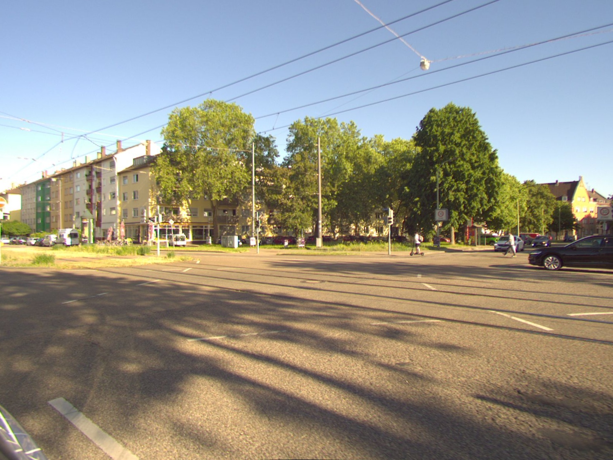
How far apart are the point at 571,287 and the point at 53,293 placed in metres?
13.2

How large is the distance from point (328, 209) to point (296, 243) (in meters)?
9.08

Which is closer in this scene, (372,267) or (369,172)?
(372,267)

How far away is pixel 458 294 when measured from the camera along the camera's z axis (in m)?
8.87

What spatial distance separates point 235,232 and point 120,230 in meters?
20.5

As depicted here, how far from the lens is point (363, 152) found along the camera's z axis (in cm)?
5106

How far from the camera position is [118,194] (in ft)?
223

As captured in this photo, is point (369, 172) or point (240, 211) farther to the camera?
point (240, 211)

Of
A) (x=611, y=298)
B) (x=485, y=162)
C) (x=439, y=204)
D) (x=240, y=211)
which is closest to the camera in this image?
(x=611, y=298)

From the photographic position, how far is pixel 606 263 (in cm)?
1470

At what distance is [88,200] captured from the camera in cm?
7827

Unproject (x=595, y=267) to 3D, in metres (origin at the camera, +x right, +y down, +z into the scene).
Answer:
(11.29, 1.43, 15.02)

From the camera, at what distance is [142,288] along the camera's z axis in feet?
33.7

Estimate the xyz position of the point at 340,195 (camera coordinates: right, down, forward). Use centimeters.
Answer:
(462, -458, 5269)

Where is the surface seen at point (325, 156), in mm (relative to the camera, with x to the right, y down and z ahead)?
(2605, -9695, 52277)

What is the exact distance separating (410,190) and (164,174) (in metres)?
34.9

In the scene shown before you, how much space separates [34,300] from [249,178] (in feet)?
150

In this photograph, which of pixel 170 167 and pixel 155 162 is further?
pixel 155 162

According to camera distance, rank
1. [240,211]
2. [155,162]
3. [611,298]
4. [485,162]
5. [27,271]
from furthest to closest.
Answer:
[240,211]
[155,162]
[485,162]
[27,271]
[611,298]

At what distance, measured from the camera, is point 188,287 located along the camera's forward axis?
1050 centimetres

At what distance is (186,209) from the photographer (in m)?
64.0

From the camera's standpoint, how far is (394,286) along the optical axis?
34.1 ft

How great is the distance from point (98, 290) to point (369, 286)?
23.8 feet
